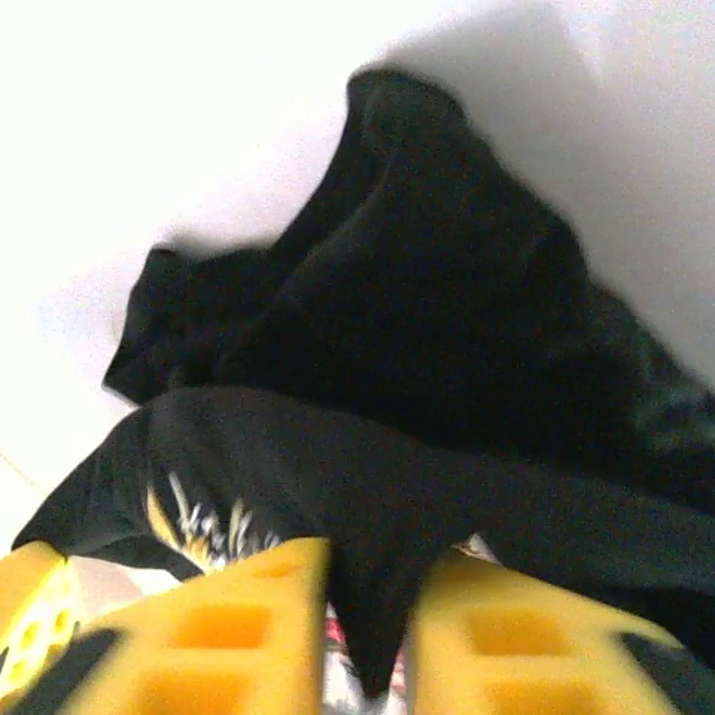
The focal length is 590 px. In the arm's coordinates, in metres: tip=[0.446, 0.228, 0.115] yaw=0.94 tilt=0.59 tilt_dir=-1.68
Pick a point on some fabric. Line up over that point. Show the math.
Fabric: at (405, 379)
Going straight down, the gripper lands at: (528, 302)
Offset right in the image ≈ -0.026 m
Offset up in the image ≈ -0.029 m
Image right, in the arm's axes = (cos(yaw), sin(yaw)) = (cos(0.94), sin(0.94)) = (0.590, 0.808)
Image up, in the arm's axes = (-sin(yaw), cos(yaw)) = (-0.808, 0.590)
Move = offset right × image right + offset up × image up = -0.026 × (0.590, 0.808) + (-0.029) × (-0.808, 0.590) = (0.008, -0.038) m
New position = tip + move = (0.446, 0.228) + (0.008, -0.038) = (0.454, 0.190) m
Distance to move = √(0.008² + (-0.038)²) = 0.039 m
Lined up already (within 0.02 m)? 0.039 ≥ 0.02, so no
